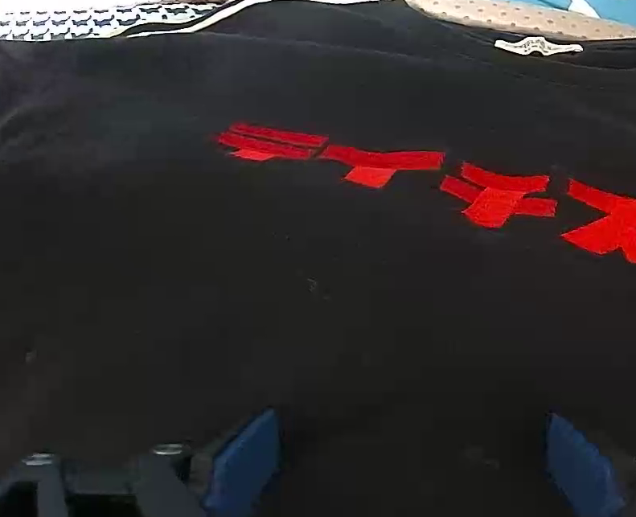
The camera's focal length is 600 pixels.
Input: Estimate the distance between the camera and the black T-shirt at (407,246). Use centimeters. Tell me briefly.
Output: Around 19.2cm.
Input: Estimate the distance between the camera and the point at (58,448). Use centimeters. Tell me briefly.
Output: Around 15.8cm.
Input: Estimate the distance between the camera and the point at (621,252). Use centimeters. Tell me briefly.
Output: Around 18.0cm.
